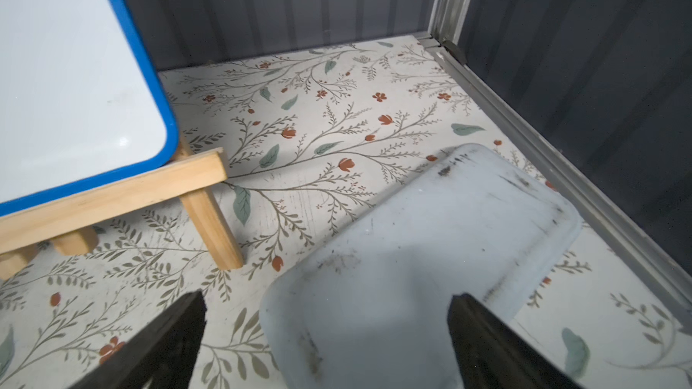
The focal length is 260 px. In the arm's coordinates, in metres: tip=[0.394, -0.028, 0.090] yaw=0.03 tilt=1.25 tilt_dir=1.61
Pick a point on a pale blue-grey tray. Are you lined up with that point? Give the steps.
Pale blue-grey tray: at (430, 253)
Where the gripper would land if lowered straight down: (335, 340)
Offset right in the picture ≈ 0.058 m
Offset up in the picture ≈ 0.041 m
Picture right, in the arm's axes = (cos(yaw), sin(yaw)) = (cos(0.03), sin(0.03)) = (1.000, 0.030)
Picture up, in the arm's axes = (-sin(yaw), cos(yaw)) = (-0.030, 1.000)
Move = offset right * picture right + offset up * picture up = 0.058 * (1.000, 0.030) + 0.041 * (-0.030, 1.000) = (0.057, 0.043) m
Goal = tip + move = (0.394, -0.028) + (0.057, 0.043) = (0.451, 0.015) m
Distance to move = sqrt(0.057^2 + 0.043^2) = 0.071 m
Lined up (within 0.02 m)? 0.071 >= 0.02, so no
